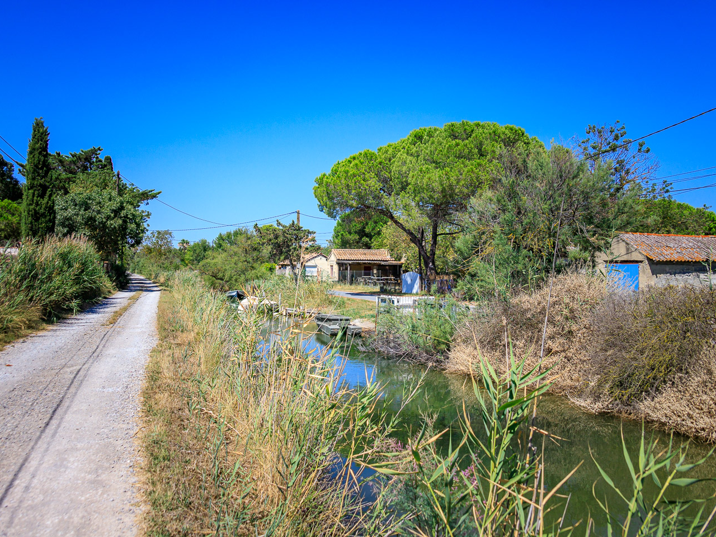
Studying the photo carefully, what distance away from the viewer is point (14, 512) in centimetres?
306

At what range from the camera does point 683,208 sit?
4384cm

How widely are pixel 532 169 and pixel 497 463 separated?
43.2ft

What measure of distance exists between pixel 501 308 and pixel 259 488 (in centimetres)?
829

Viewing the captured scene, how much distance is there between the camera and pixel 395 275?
4683 cm

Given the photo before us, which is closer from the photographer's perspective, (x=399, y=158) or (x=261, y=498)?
(x=261, y=498)

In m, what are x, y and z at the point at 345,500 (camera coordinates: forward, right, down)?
(4.09, -0.12, 2.20)

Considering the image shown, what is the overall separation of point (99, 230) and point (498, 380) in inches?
1157

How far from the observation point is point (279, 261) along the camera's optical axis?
41223 mm

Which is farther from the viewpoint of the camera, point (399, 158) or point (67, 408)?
point (399, 158)

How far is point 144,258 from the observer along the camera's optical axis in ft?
200

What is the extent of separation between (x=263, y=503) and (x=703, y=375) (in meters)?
6.69

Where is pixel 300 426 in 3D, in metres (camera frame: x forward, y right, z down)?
(3.36, -0.46, 1.24)

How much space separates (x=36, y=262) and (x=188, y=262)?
45.4 meters

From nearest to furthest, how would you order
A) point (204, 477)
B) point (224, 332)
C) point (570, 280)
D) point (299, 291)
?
point (204, 477) < point (299, 291) < point (224, 332) < point (570, 280)

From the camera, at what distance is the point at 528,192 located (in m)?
13.0

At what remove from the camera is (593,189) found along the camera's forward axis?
12713 mm

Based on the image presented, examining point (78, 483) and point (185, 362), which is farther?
point (185, 362)

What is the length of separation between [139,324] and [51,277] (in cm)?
296

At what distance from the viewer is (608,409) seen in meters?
7.94

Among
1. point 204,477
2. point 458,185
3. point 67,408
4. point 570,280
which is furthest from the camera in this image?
point 458,185

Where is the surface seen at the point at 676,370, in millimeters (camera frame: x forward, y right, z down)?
(7057, 5063, 1628)

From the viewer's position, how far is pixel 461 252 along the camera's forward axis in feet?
47.6
